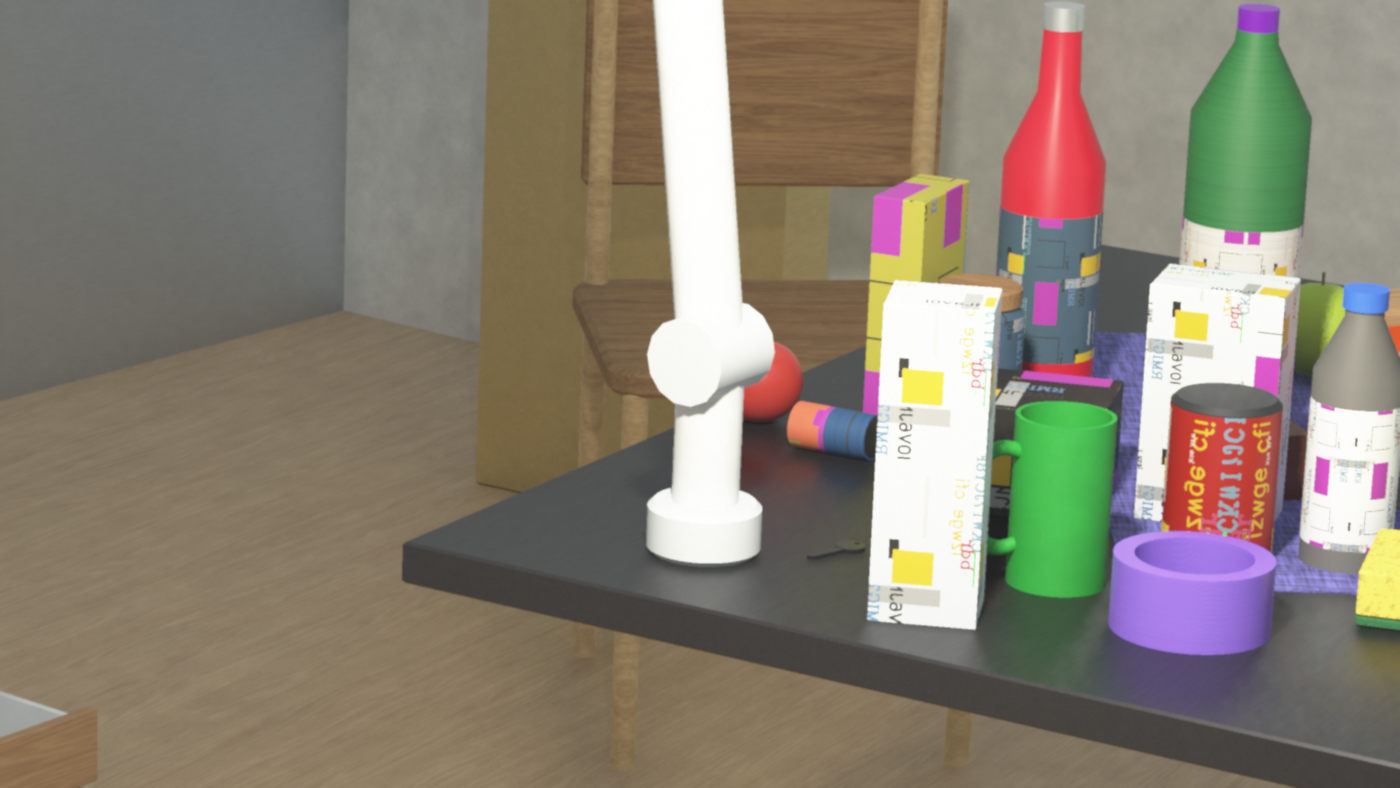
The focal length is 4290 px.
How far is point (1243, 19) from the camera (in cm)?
308.3
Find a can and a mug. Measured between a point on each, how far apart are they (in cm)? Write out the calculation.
Can: at (1222, 461), depth ~ 280.3 cm
Mug: at (1058, 498), depth ~ 274.4 cm
Gap across the image ~ 11.4 cm
Depth gap = 280.3 - 274.4 = 5.9 cm
Total distance = sqrt(gap across the image**2 + depth gap**2) = sqrt(11.4**2 + 5.9**2) = 12.8 cm
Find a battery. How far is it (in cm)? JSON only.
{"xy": [833, 430], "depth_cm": 303.8}
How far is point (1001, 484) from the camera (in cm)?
291.6
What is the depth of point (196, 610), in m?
5.242
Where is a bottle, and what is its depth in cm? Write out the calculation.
Location: (1352, 437)
Edge pixels: (1343, 572), (1367, 283)
Size in the image = sqrt((1367 - 1343)**2 + (572 - 283)**2) = 290 px
Physical size ~ 19.2 cm
Distance from the camera = focal length * physical size / size in the image = 4290 * 19.2 / 290 = 284.0 cm
